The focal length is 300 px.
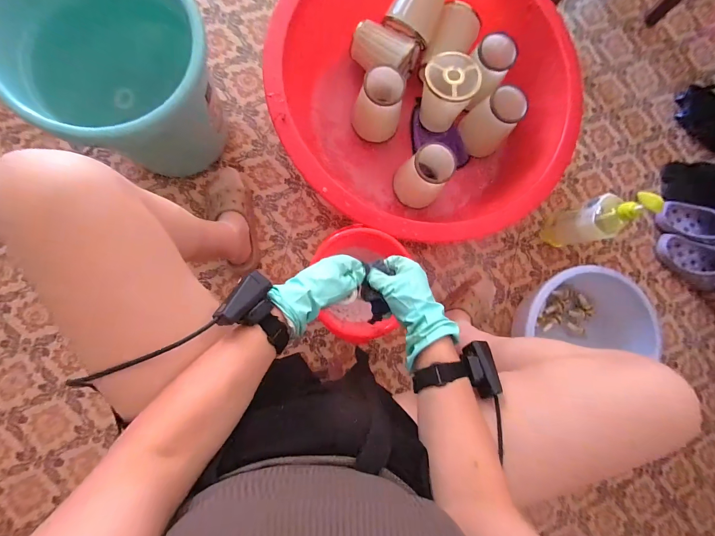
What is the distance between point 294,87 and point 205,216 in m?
0.398

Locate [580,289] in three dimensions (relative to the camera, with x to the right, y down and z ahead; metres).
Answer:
(0.639, 0.061, 0.867)

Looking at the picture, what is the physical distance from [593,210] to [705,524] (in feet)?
3.558

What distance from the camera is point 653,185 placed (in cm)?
92.3

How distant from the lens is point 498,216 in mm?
656

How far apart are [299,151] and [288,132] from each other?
0.044 meters

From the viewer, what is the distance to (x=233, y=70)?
2.601ft

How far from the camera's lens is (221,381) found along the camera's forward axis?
307 mm

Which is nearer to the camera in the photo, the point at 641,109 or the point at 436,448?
the point at 436,448

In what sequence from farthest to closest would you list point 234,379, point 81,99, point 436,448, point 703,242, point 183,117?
point 703,242 → point 81,99 → point 183,117 → point 436,448 → point 234,379

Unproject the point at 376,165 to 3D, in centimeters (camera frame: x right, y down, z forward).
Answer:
(5.1, -27.3, 80.1)

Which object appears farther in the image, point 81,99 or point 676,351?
point 676,351

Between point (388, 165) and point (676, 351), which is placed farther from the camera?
point (676, 351)

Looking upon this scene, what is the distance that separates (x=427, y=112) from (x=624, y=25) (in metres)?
0.827

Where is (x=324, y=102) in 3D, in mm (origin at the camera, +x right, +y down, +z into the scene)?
(-87, -433, 787)

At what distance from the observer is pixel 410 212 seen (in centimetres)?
79.7

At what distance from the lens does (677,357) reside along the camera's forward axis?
3.053 feet

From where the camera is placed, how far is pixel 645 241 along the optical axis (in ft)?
3.008

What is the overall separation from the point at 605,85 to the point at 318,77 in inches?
35.11

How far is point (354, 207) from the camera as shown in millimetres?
614

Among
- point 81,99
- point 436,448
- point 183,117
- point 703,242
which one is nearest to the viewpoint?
point 436,448

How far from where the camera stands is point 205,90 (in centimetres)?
56.3

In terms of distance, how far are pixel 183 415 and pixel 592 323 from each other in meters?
1.000
